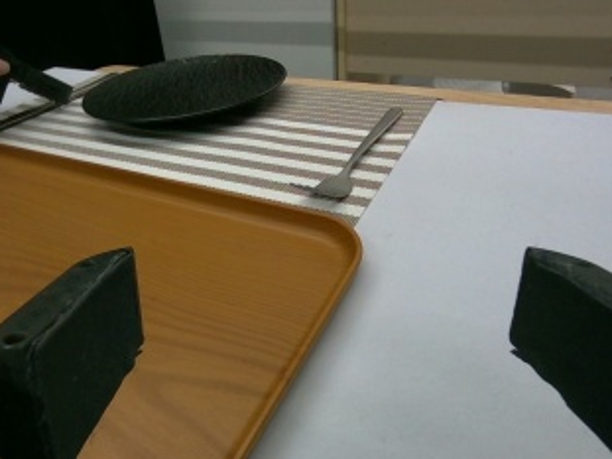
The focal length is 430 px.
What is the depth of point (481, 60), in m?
1.30
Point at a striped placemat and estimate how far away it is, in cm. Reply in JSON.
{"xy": [286, 142], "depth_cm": 35.1}
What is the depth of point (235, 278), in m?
0.22
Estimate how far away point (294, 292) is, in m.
0.21
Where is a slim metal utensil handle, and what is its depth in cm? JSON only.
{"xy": [396, 113], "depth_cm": 37.9}
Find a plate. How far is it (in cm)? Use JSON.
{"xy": [189, 87], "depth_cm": 47.0}
